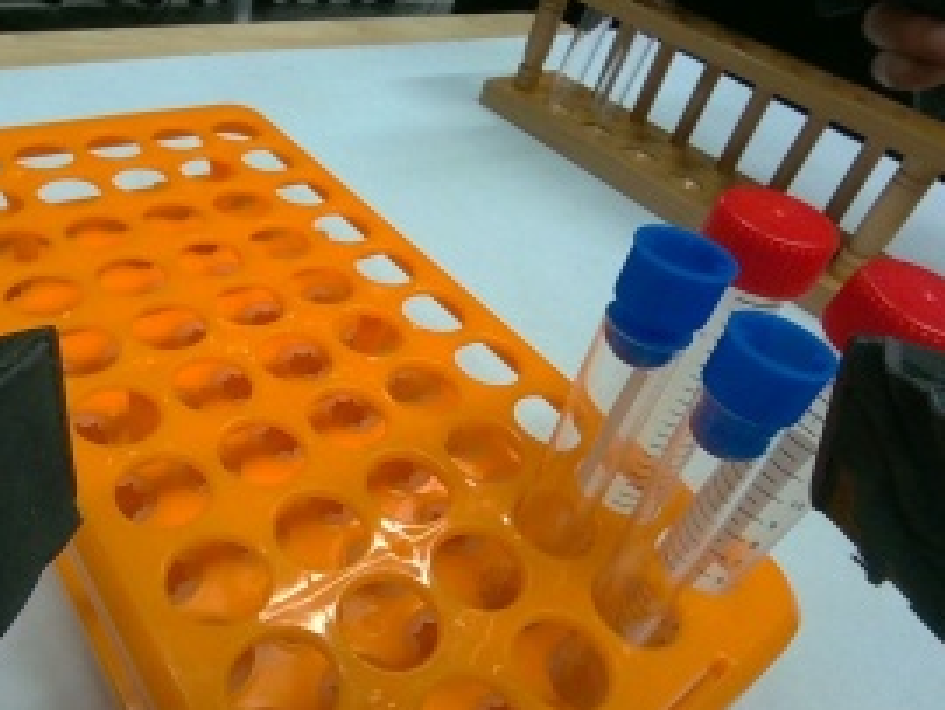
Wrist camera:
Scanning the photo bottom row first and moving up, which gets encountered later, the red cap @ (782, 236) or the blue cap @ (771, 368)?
The red cap.
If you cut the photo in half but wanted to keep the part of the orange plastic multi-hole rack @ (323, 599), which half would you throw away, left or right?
Right.
